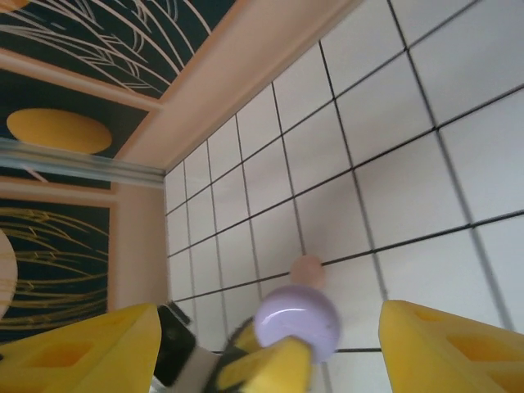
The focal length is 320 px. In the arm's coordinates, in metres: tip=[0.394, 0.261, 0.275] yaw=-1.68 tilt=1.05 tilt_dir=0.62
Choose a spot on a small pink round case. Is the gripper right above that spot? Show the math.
Small pink round case: at (309, 268)
Spot straight below the gripper: (518, 288)
Offset right in the picture ≈ -0.202 m
Offset up in the picture ≈ 0.023 m
Picture right, in the arm's axes = (cos(yaw), sin(yaw)) = (cos(-1.68), sin(-1.68)) = (-0.109, -0.994)
Picture up, in the arm's axes = (-sin(yaw), cos(yaw)) = (0.994, -0.109)
Move = offset right · picture right + offset up · picture up = -0.202 · (-0.109, -0.994) + 0.023 · (0.994, -0.109) = (0.045, 0.198) m
Goal = tip + move = (0.394, 0.261) + (0.045, 0.198) = (0.439, 0.459) m
Distance to move = √(0.045² + 0.198²) = 0.203 m
Lined up (within 0.02 m)? 0.203 ≥ 0.02, so no
